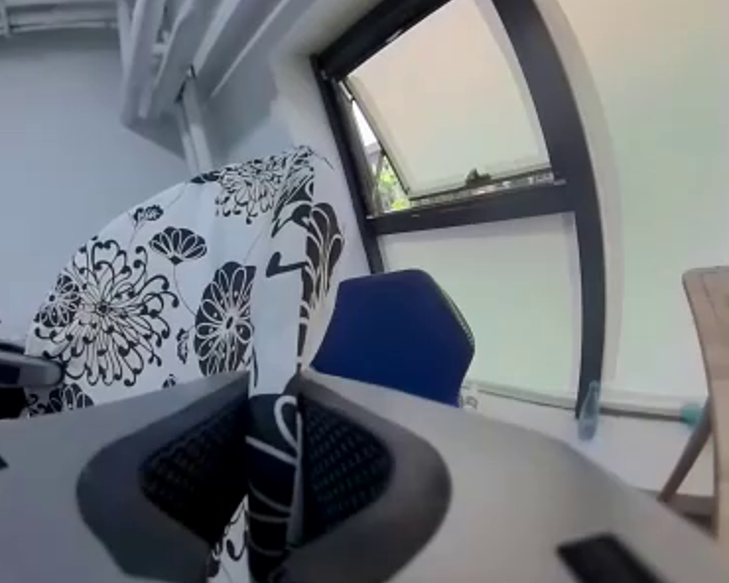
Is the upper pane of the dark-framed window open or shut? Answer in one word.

Open

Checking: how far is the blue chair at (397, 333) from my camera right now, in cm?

78.4

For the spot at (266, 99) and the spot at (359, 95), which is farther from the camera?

spot at (359, 95)

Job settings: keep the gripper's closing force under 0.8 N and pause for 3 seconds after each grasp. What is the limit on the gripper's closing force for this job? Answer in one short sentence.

The closing force must stay under 0.8 N.

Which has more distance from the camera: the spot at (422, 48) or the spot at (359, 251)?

spot at (359, 251)

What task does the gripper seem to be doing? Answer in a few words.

Handling a floral-patterned cloth

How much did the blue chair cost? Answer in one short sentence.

The photo can't show what the blue chair cost.

